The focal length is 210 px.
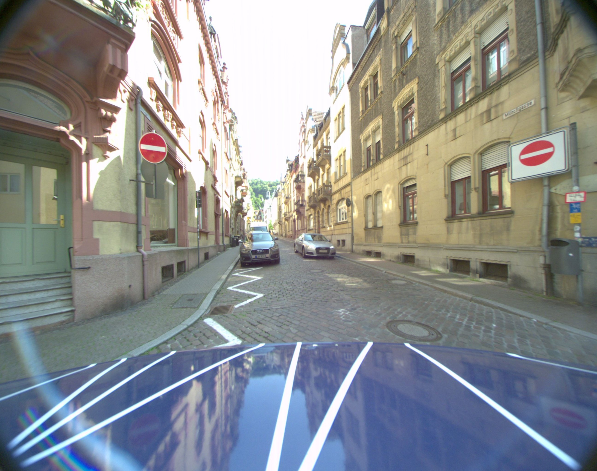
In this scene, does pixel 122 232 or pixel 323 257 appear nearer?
pixel 122 232

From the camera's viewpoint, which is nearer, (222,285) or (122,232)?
(122,232)

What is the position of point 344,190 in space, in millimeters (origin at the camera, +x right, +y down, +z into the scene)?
(3289, -3484, 15500)

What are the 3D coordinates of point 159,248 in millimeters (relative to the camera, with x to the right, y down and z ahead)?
(-5271, 380, 7906)

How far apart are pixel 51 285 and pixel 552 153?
1024 cm

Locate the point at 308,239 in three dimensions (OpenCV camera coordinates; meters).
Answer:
(0.63, 0.12, 14.82)

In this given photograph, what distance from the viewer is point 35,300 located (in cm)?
351

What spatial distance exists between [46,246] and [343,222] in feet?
49.0

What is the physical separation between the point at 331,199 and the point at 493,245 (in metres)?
13.3

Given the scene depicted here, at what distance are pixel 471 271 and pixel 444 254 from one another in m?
0.92

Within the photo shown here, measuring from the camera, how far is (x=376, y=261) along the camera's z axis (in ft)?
34.8

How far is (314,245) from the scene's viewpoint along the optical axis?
1179 cm

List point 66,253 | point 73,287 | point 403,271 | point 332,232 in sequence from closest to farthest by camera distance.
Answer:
point 73,287 → point 66,253 → point 403,271 → point 332,232

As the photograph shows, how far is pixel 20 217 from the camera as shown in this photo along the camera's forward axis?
3.80 meters

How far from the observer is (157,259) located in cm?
553

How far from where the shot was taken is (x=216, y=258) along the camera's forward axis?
12.4m

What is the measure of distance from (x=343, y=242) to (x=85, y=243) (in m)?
14.2

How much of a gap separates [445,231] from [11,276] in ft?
35.1

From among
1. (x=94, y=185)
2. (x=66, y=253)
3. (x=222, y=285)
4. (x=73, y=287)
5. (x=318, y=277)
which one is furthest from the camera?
(x=318, y=277)

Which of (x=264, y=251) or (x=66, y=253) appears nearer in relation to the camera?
(x=66, y=253)

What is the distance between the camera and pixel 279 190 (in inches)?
2190

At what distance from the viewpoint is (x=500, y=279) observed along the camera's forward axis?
5.55 metres

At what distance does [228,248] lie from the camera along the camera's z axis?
1835 cm
